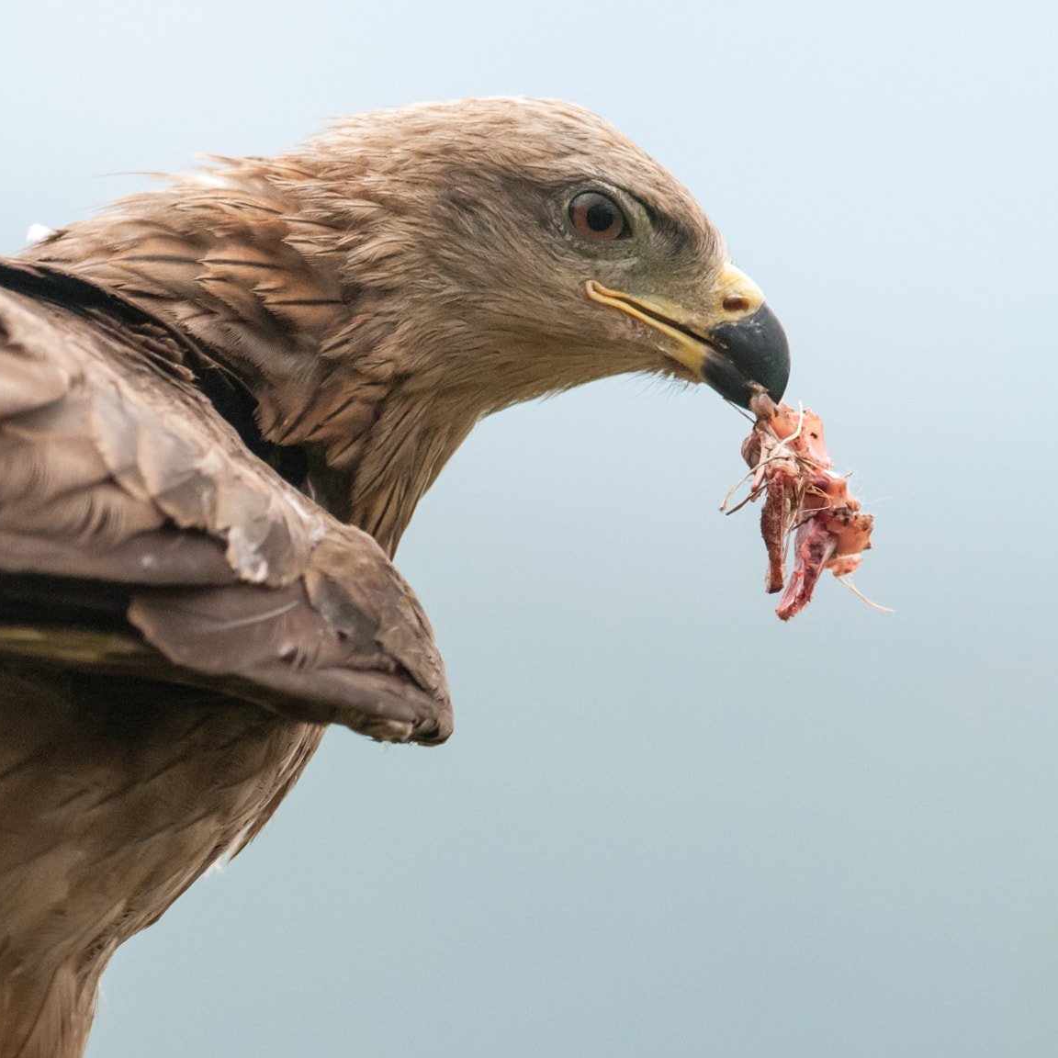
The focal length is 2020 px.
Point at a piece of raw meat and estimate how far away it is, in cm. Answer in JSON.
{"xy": [801, 503], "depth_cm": 34.8}
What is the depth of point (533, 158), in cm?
33.8
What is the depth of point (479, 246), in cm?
33.6
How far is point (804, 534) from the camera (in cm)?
35.0
